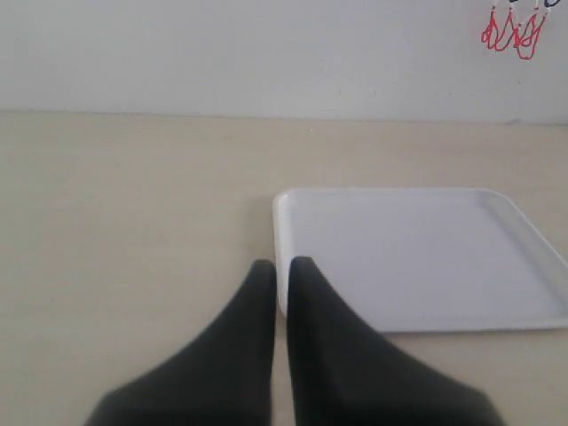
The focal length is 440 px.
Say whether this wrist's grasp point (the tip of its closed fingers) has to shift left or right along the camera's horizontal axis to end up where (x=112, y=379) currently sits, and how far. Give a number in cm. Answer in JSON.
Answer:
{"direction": "left", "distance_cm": 11.7}

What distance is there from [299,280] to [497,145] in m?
0.599

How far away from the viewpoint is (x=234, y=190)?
500 millimetres

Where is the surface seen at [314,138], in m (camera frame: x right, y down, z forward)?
(0.046, -0.077, 0.620)

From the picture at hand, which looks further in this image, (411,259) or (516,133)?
(516,133)

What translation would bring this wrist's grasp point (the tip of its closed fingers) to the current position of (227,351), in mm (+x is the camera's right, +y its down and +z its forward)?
(-11, -6, -48)

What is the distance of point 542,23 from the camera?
0.582m

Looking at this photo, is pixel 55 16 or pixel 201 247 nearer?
pixel 201 247

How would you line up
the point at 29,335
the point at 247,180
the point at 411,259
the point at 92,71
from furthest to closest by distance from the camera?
the point at 92,71
the point at 247,180
the point at 411,259
the point at 29,335

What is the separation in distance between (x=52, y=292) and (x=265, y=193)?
0.763ft

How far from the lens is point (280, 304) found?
0.359 meters

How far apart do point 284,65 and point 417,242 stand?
324 millimetres

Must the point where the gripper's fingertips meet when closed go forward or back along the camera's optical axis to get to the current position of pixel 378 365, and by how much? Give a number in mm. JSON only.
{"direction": "back", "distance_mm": 54}

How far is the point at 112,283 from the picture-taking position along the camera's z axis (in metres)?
0.372

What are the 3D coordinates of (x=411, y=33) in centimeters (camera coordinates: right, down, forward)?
(17.4, -21.6, 59.3)

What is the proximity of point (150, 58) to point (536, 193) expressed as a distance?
0.523m

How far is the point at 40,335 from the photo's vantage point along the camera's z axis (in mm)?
325

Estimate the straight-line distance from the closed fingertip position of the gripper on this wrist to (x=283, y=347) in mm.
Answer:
227

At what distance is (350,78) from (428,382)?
0.606m

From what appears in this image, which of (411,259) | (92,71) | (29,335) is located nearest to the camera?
(29,335)

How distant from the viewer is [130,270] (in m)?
0.386

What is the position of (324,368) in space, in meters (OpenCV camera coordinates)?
(0.006, 0.026, 0.065)

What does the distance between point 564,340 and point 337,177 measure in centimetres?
27.7

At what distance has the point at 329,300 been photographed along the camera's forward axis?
0.299 ft

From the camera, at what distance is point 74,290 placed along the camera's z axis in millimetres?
364

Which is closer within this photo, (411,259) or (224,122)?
(411,259)

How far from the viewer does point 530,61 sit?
0.615 metres
